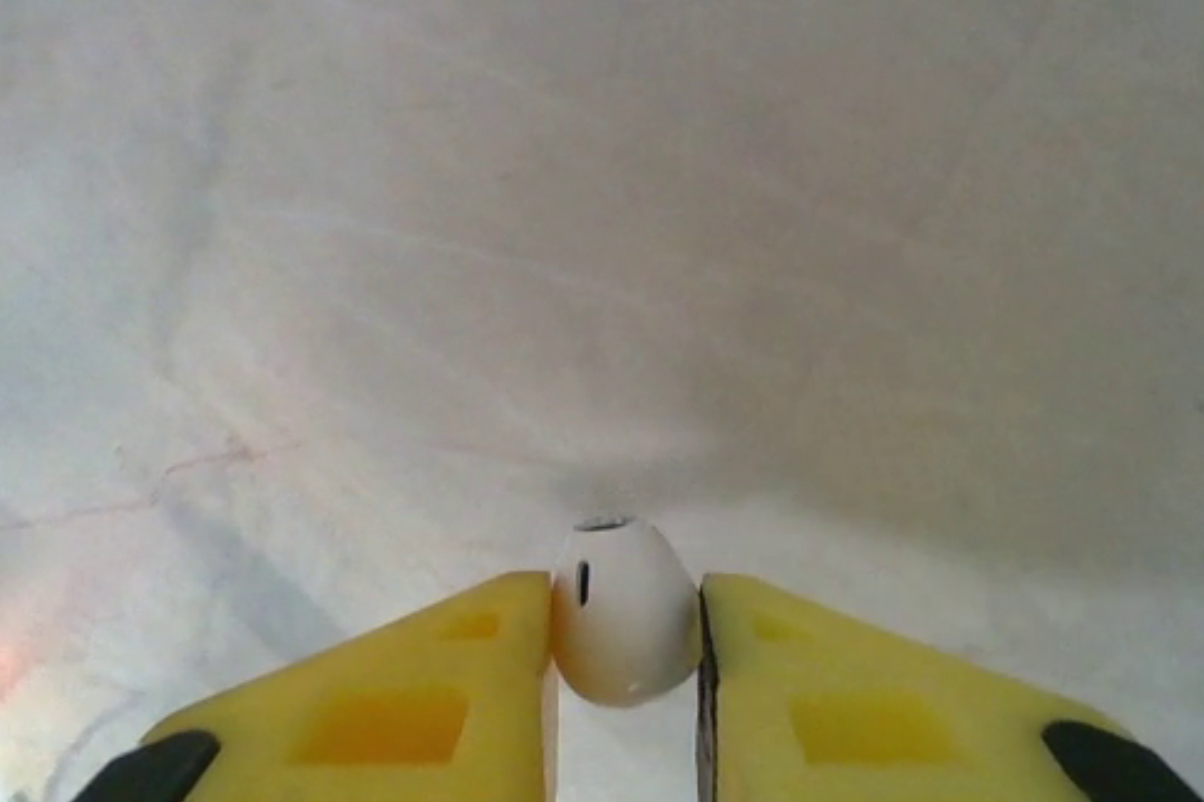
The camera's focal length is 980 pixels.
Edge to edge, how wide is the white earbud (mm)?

12mm

